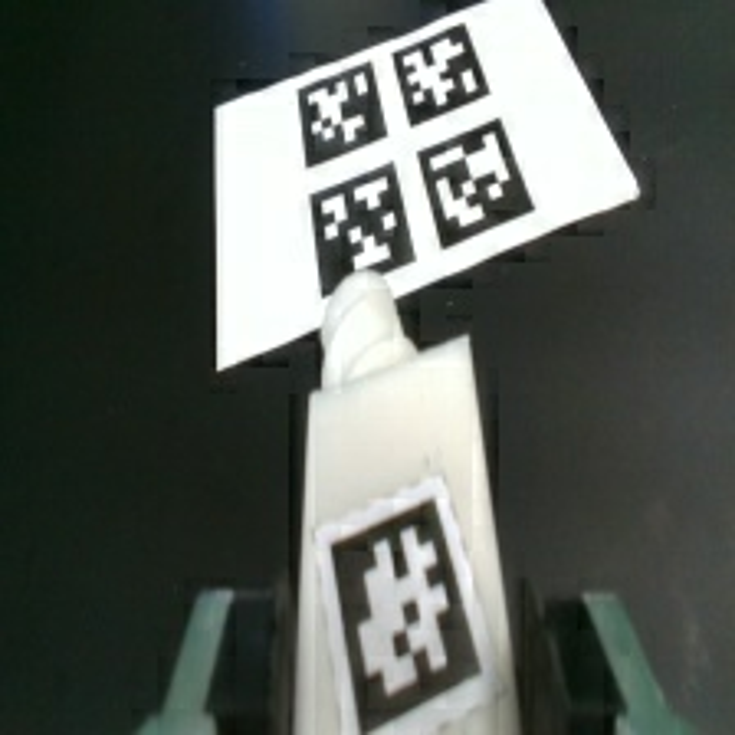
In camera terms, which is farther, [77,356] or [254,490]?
[77,356]

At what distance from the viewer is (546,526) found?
0.630 feet

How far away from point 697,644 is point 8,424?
0.956ft

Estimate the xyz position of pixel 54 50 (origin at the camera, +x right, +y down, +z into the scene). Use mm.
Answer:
(-240, -132, 391)

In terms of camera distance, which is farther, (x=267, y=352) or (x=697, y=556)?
(x=267, y=352)

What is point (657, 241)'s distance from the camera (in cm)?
23.9

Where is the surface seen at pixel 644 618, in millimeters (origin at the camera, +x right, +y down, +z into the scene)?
(92, 49, 175)

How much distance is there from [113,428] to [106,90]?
18.2cm

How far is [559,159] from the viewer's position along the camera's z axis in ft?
0.882

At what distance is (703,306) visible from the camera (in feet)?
0.727

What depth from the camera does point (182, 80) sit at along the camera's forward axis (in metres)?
0.349

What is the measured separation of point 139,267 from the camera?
278mm

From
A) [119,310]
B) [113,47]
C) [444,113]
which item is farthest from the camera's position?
[113,47]

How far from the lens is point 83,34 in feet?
1.297

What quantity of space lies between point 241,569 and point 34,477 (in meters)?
0.105

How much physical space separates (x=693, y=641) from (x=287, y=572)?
0.141m

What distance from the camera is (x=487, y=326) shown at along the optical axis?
0.232 m

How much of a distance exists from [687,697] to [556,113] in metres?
0.182

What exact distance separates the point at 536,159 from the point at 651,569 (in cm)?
13.5

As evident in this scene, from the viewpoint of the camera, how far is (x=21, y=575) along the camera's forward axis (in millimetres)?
212

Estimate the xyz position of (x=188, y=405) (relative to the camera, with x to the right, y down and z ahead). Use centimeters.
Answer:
(-8.4, 1.1, 23.6)

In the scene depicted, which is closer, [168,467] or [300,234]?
[168,467]

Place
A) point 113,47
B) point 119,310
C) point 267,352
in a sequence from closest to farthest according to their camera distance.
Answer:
point 267,352 → point 119,310 → point 113,47
